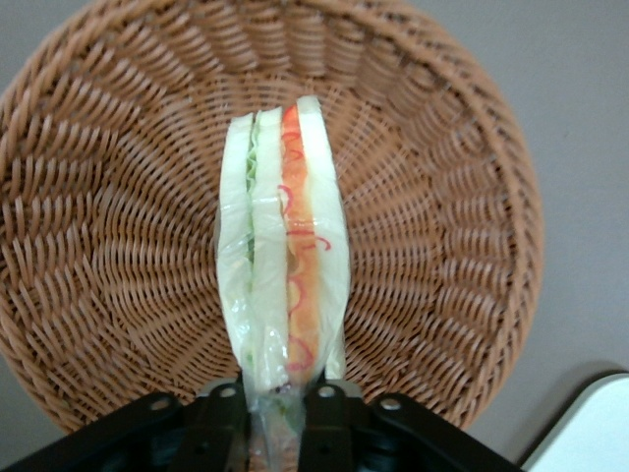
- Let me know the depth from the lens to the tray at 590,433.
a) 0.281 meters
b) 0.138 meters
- a
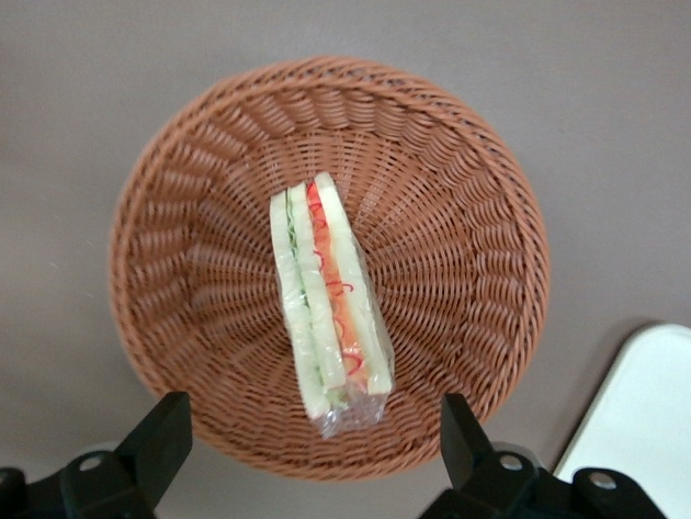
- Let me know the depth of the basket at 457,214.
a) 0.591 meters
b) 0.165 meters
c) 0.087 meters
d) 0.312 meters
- d
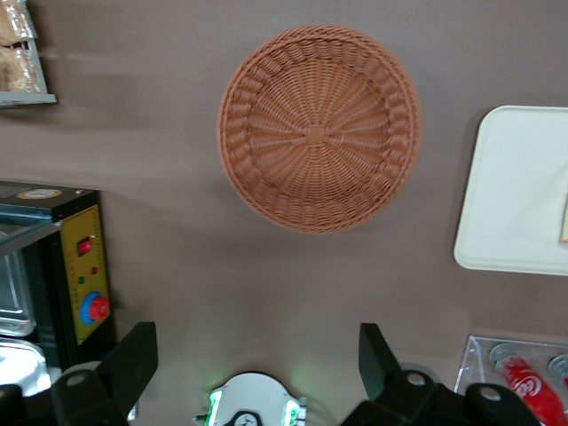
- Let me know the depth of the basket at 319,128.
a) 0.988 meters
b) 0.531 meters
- b
